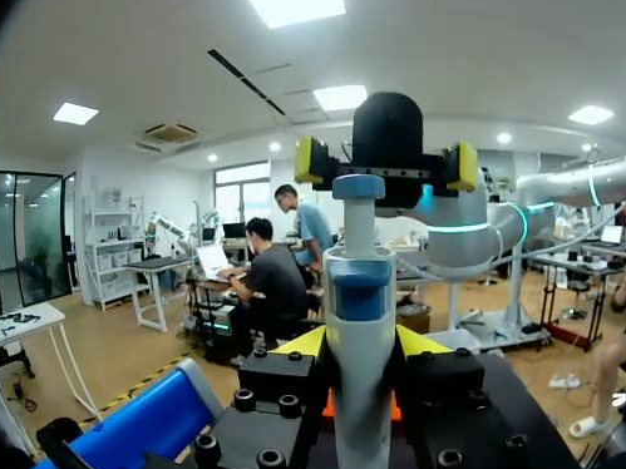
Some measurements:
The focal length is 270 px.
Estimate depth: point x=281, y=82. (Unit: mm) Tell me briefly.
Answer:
From the viewpoint of this photo, point x=281, y=82 is 2504 mm away.
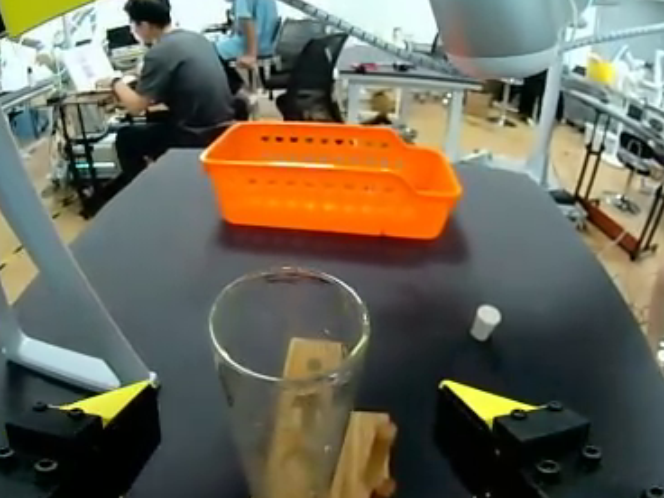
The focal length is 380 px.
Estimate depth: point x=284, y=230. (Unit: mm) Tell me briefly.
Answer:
From the viewpoint of this photo, point x=284, y=230 is 450 mm away.
